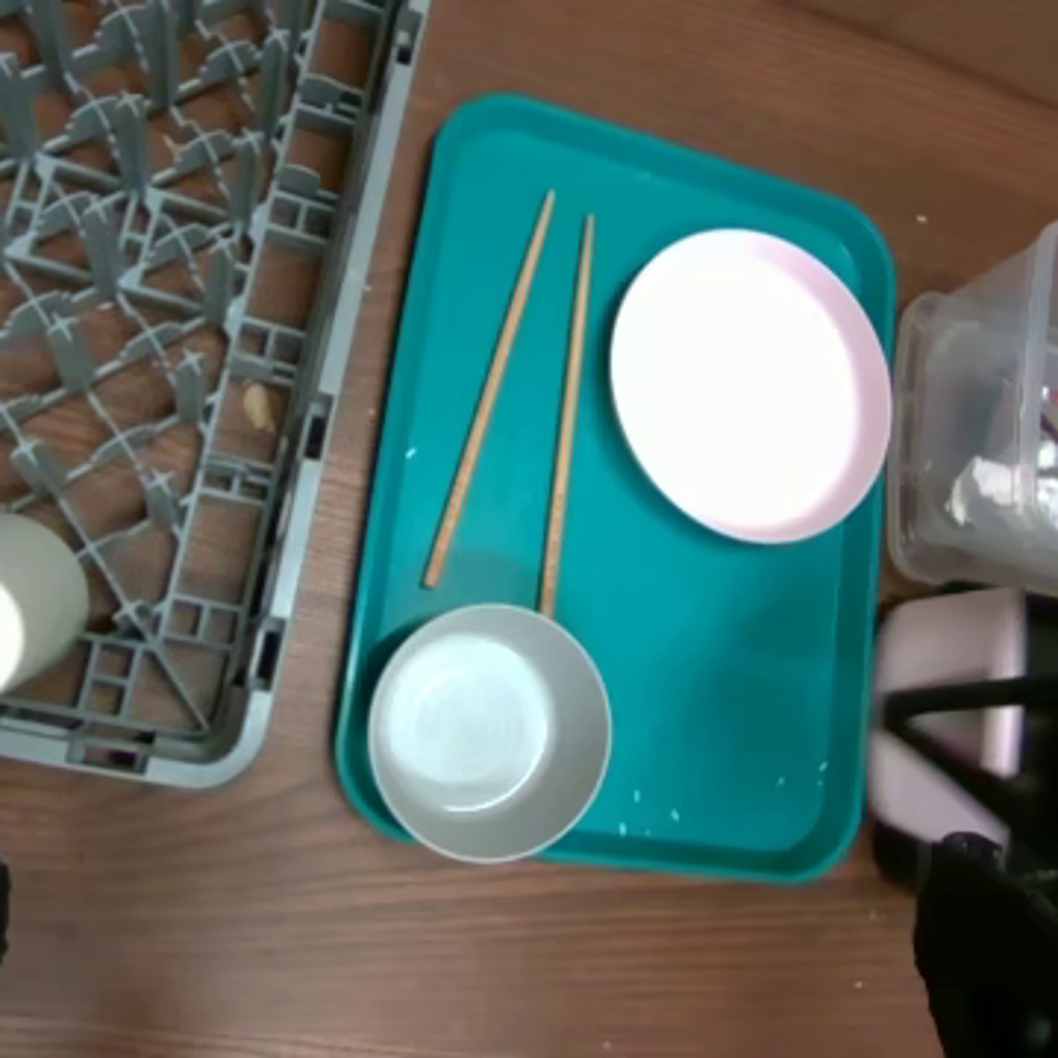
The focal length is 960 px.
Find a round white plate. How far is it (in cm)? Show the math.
Location: (750, 392)
Opposite edges: (750, 233), (750, 539)
Size in pixels = 539 - 233 = 306 px
True size ≈ 18.2 cm
Distance from the camera = focal length · true size / size in pixels = 960 · 18.2 / 306 = 57.1 cm
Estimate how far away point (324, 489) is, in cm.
49.5
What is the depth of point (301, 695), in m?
0.478
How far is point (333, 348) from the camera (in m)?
0.401
